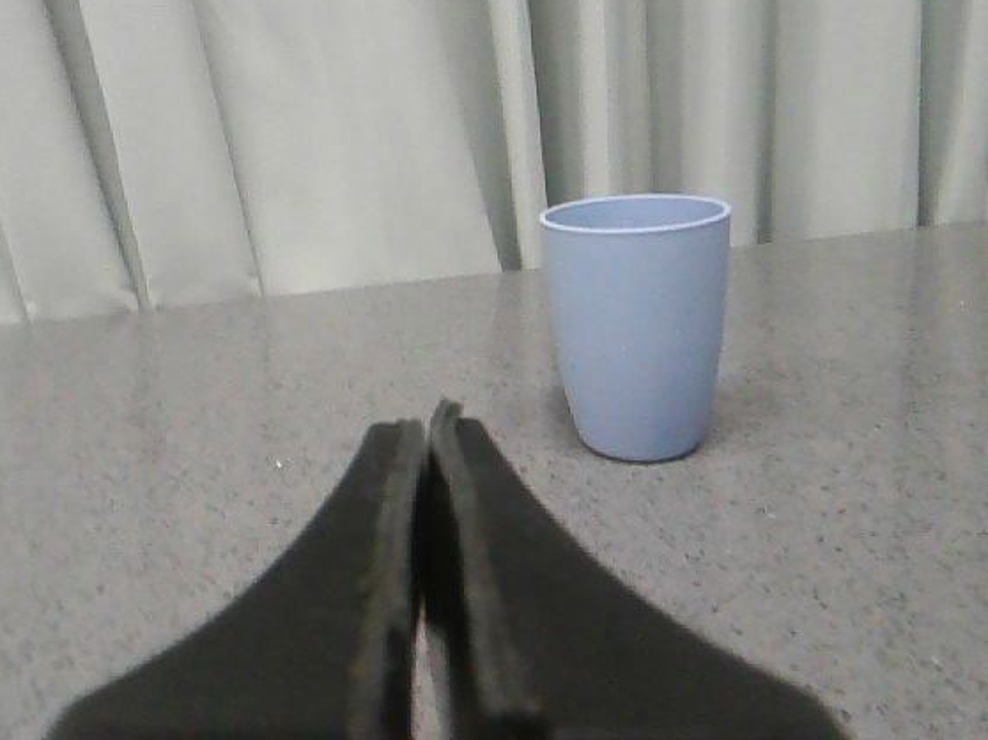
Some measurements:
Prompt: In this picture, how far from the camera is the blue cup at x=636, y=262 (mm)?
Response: 337 millimetres

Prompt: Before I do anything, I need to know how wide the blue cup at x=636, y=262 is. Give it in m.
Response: 0.067 metres

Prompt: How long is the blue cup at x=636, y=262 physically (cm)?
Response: 12.1 centimetres

